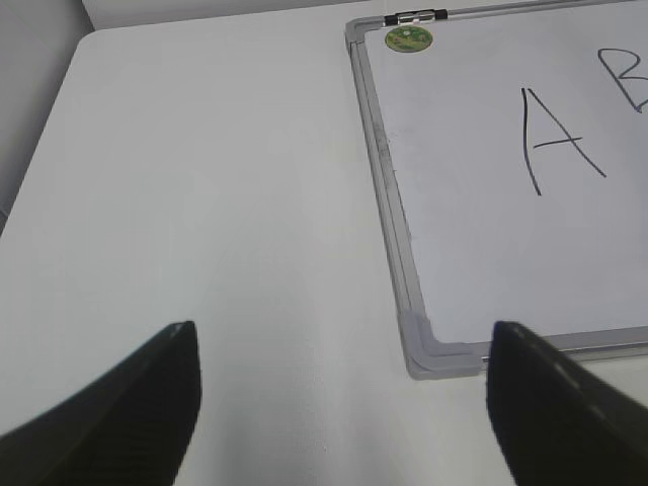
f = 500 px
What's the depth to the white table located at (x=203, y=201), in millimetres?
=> 468
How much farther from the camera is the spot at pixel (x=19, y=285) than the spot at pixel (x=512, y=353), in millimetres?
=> 309
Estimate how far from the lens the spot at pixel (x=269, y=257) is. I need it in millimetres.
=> 424
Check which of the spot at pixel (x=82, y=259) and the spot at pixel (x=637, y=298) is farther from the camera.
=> spot at pixel (x=82, y=259)
